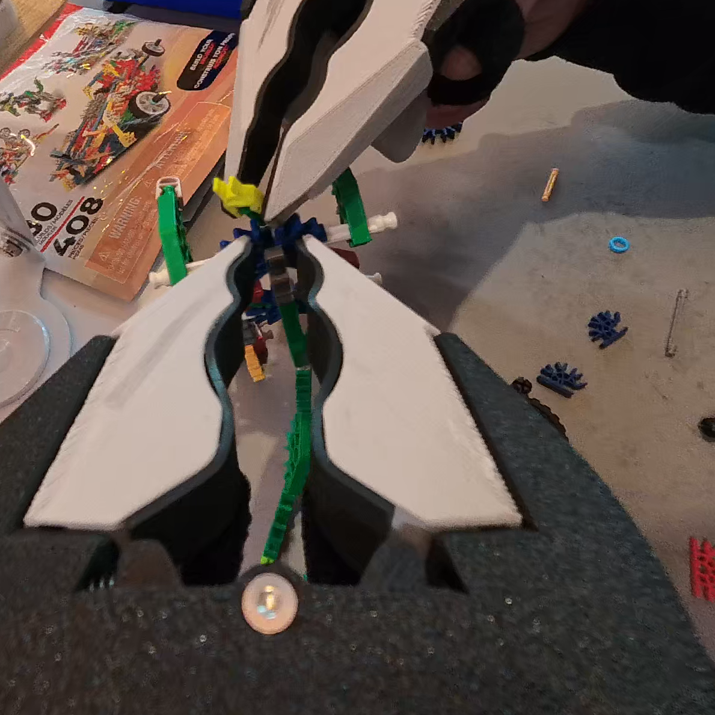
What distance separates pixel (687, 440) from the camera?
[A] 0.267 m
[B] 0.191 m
[A] 0.267 m
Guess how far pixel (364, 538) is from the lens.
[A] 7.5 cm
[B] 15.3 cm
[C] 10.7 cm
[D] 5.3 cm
[A] 7.5 cm
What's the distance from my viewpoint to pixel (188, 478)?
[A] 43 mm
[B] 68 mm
[B] 68 mm
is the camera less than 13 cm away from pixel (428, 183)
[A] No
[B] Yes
[A] No
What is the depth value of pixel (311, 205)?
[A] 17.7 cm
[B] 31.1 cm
[B] 31.1 cm
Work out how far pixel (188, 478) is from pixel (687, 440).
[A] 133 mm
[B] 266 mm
[B] 266 mm
